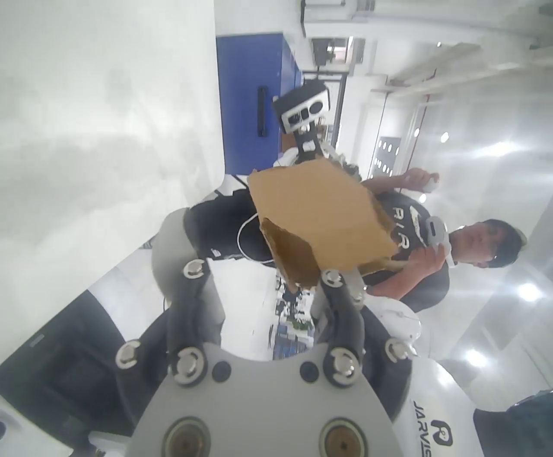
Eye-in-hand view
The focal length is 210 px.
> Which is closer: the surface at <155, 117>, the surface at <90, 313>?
surface at <155, 117>
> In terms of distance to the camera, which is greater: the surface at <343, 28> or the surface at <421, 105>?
surface at <421, 105>
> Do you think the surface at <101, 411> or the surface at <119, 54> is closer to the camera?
surface at <119, 54>
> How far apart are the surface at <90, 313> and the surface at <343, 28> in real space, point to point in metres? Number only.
6.867
